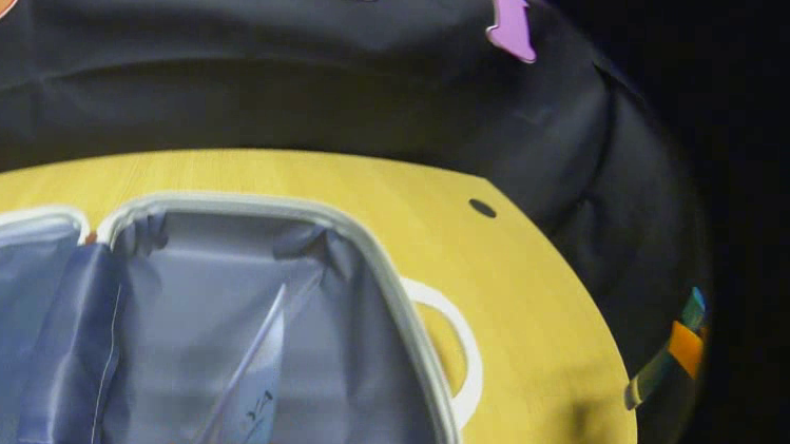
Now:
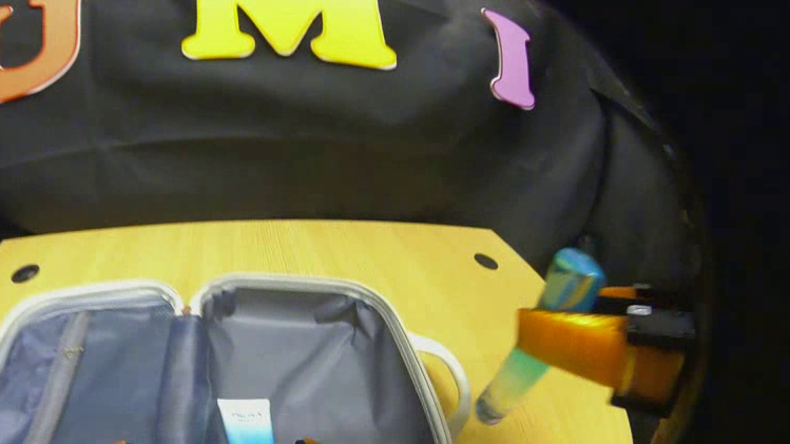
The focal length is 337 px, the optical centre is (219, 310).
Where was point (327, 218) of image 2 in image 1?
[298, 152]
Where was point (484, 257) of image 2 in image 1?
[480, 204]
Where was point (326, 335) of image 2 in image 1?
[286, 275]
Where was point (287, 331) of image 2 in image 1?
[234, 268]
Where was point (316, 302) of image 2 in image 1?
[274, 231]
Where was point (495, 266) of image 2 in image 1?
[493, 214]
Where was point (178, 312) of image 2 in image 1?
[82, 240]
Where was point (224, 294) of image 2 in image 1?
[150, 220]
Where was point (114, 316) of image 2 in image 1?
[17, 253]
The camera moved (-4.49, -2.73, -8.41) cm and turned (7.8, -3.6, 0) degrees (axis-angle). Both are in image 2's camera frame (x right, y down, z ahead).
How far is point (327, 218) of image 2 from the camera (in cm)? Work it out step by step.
Same point in image 1: (298, 152)
Lens distortion: too large to triangulate
Depth by eye ≈ 58.5 cm
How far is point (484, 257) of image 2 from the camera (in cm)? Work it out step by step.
Same point in image 1: (480, 204)
Lens distortion: too large to triangulate
Depth by eye ≈ 49.8 cm
